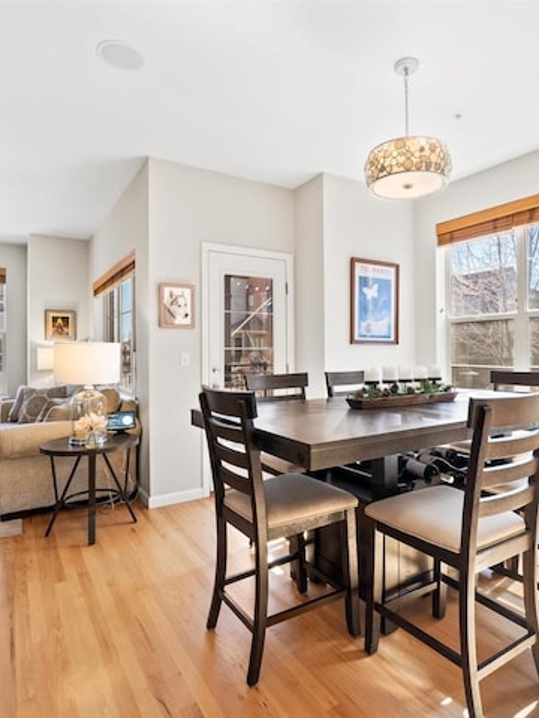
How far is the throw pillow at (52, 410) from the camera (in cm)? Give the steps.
Endpoints: (39, 416), (71, 416)
Real size: about 24.1 cm
Apparent size = 71 - 39 = 32 px
Focal length: about 450 px
Depth = focal length * real size / apparent size = 450 * 24.1 / 32 = 338.9 cm
